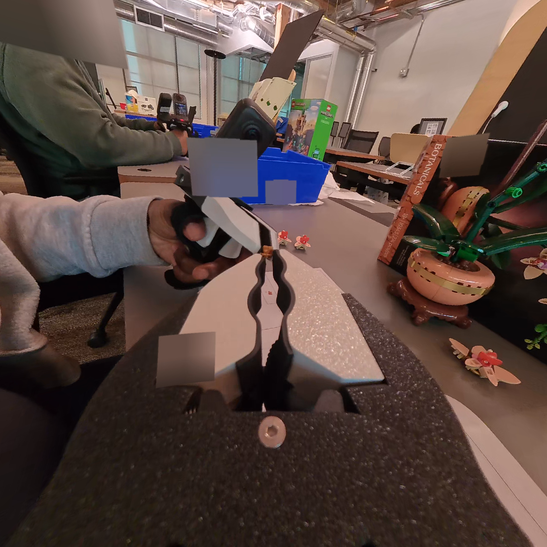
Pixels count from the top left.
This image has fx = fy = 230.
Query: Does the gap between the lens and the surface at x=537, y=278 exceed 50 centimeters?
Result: No
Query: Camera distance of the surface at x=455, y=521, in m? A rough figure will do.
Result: Depth: 0.04 meters.
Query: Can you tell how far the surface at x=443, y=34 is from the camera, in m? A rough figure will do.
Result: Approximately 3.66 meters.
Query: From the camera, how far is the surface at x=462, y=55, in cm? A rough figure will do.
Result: 351 centimeters or so.
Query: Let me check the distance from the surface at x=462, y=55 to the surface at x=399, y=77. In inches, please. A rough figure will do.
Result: Looks like 40 inches.
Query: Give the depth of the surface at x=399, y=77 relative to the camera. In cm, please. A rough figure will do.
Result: Estimated at 431 centimeters.
